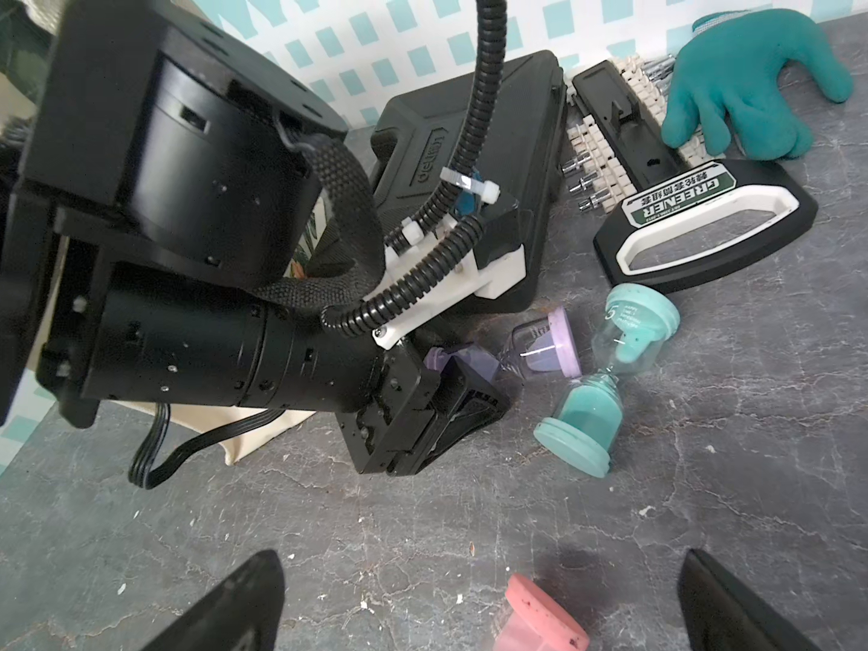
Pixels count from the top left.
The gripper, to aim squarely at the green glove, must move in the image up.
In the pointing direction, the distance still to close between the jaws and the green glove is 12.6 inches.
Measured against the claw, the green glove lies right.
